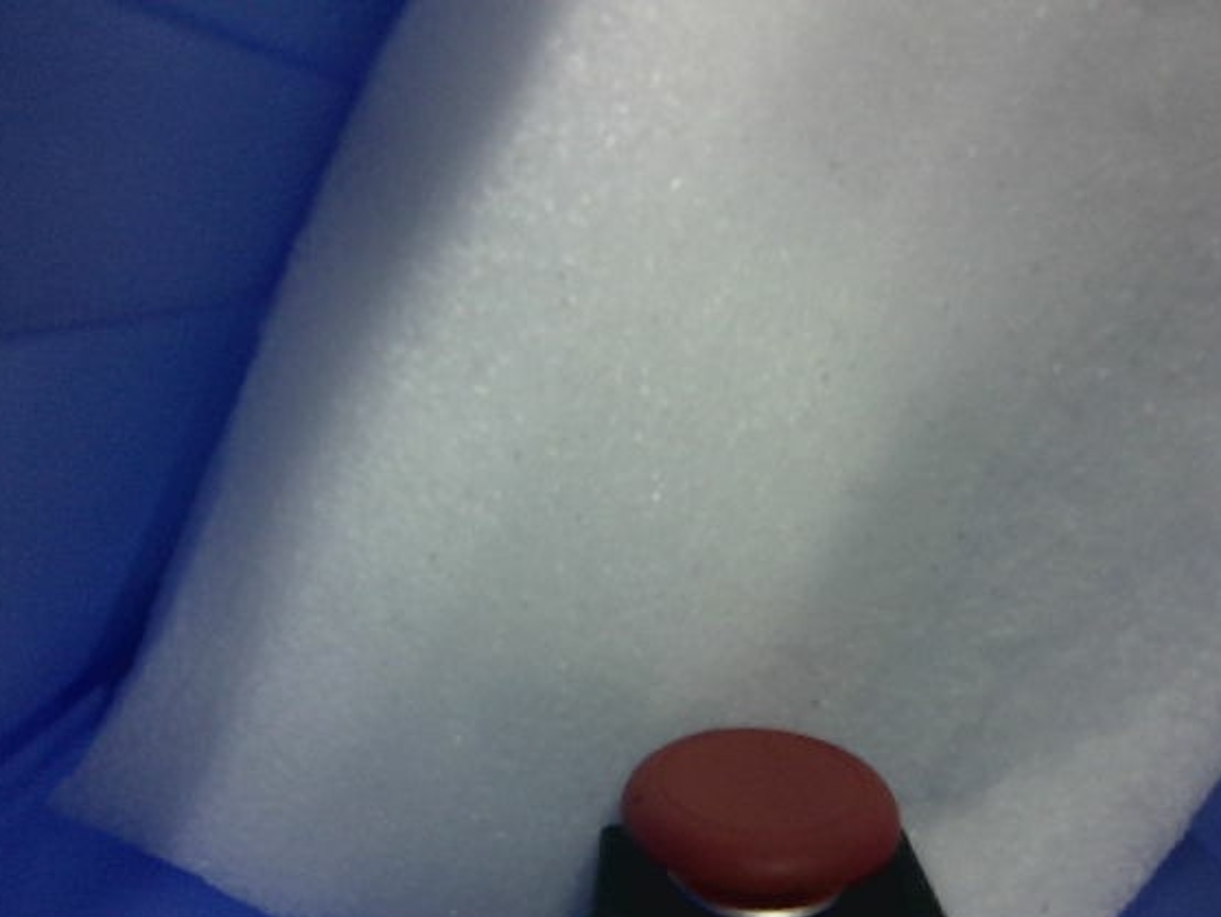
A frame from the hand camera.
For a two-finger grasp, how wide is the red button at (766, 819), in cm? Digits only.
3.9
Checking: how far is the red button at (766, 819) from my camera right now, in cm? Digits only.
14.1
